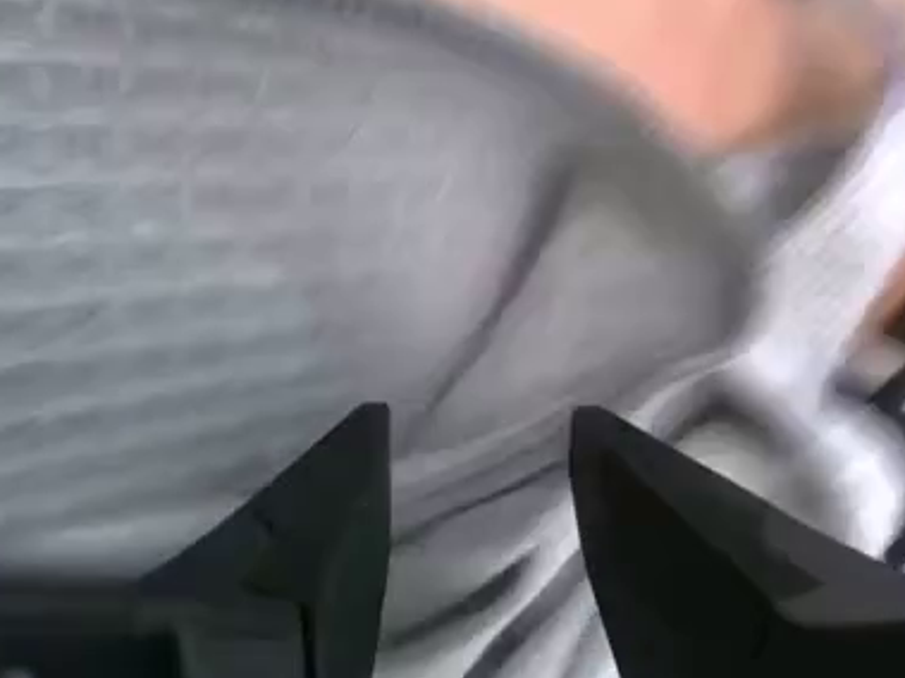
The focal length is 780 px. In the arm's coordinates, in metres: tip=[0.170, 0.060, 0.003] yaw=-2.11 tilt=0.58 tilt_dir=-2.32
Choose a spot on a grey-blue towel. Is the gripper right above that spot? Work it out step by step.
Grey-blue towel: at (473, 330)
Going straight down, the gripper lands at: (405, 353)
Gap right in the image ≈ 0.015 m
Gap up in the image ≈ 0.000 m
Image right, in the arm's axes = (cos(yaw), sin(yaw)) = (cos(-2.11), sin(-2.11)) = (-0.513, -0.858)
Image up, in the arm's axes = (-sin(yaw), cos(yaw)) = (0.858, -0.513)
Move = gap right × image right + gap up × image up = 0.015 × (-0.513, -0.858) + 0.000 × (0.858, -0.513) = (-0.008, -0.013) m
New position = tip + move = (0.170, 0.060) + (-0.008, -0.013) = (0.162, 0.047) m
Distance to move = √((-0.008)² + (-0.013)²) = 0.015 m
Lined up (within 0.02 m)? 0.015 < 0.02, so yes
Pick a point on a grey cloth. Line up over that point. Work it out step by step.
Grey cloth: at (91, 235)
Going straight down, the gripper lands at: (405, 353)
Gap right in the image ≈ -0.044 m
Gap up in the image ≈ 0.032 m
Image right, in the arm's axes = (cos(yaw), sin(yaw)) = (cos(-2.11), sin(-2.11)) = (-0.513, -0.858)
Image up, in the arm's axes = (-sin(yaw), cos(yaw)) = (0.858, -0.513)
Move = gap right × image right + gap up × image up = -0.044 × (-0.513, -0.858) + 0.032 × (0.858, -0.513) = (0.050, 0.021) m
New position = tip + move = (0.170, 0.060) + (0.050, 0.021) = (0.220, 0.081) m
Distance to move = √(0.050² + 0.021²) = 0.054 m
Already lined up (within 0.02 m)? 0.054 ≥ 0.02, so no
